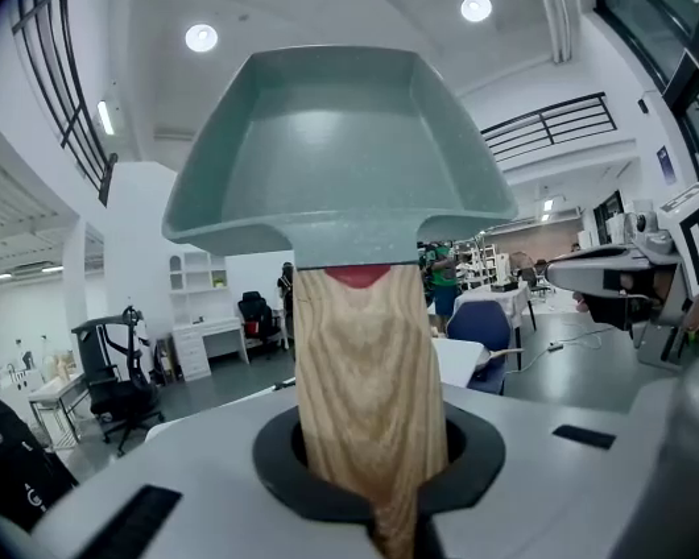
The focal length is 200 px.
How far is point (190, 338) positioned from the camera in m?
2.375

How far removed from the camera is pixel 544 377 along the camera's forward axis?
1186 millimetres

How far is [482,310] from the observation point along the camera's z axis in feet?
3.903

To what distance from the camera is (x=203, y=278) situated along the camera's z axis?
2.893 m

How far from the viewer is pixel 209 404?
1.759 metres

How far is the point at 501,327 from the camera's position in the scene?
1.049 metres

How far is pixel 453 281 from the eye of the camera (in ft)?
7.921

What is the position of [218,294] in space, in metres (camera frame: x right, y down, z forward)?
(-2.200, 0.264, 3.065)

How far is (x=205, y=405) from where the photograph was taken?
173.1cm

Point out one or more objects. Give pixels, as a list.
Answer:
- pan [344,132]

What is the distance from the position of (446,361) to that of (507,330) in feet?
2.206

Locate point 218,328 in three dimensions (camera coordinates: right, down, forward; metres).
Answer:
(-1.957, 0.740, 2.690)
